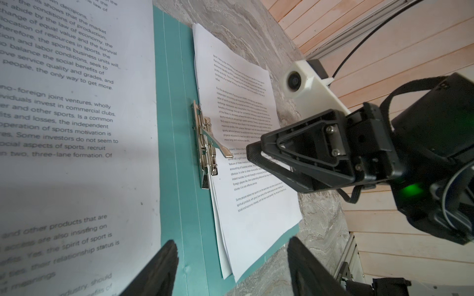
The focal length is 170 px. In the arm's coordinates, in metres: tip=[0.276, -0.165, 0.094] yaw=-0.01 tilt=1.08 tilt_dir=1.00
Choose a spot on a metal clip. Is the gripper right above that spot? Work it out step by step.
Metal clip: at (205, 143)
Where the gripper would land: (165, 240)
Gap right in the image ≈ 0.029 m
Gap up in the image ≈ 0.094 m
Image right, in the arm's axes = (cos(yaw), sin(yaw)) = (cos(-0.01), sin(-0.01)) = (1.000, -0.010)
Image up, in the arm's axes = (-sin(yaw), cos(yaw)) = (0.010, 1.000)
Move = gap right × image right + gap up × image up = 0.029 × (1.000, -0.010) + 0.094 × (0.010, 1.000) = (0.030, 0.094) m
Goal = tip + move = (0.276, -0.165) + (0.030, 0.094) = (0.306, -0.071) m
Distance to move = √(0.030² + 0.094²) = 0.099 m
Lined up (within 0.02 m)? 0.099 ≥ 0.02, so no
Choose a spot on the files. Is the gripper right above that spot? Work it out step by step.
Files: at (64, 107)
Where the gripper would land: (165, 240)
Gap right in the image ≈ -0.089 m
Gap up in the image ≈ 0.085 m
Image right, in the arm's axes = (cos(yaw), sin(yaw)) = (cos(-0.01), sin(-0.01)) = (1.000, -0.010)
Image up, in the arm's axes = (-sin(yaw), cos(yaw)) = (0.010, 1.000)
Move = gap right × image right + gap up × image up = -0.089 × (1.000, -0.010) + 0.085 × (0.010, 1.000) = (-0.088, 0.086) m
Goal = tip + move = (0.276, -0.165) + (-0.088, 0.086) = (0.188, -0.079) m
Distance to move = √((-0.088)² + 0.086²) = 0.123 m
Lined up (within 0.02 m)? 0.123 ≥ 0.02, so no
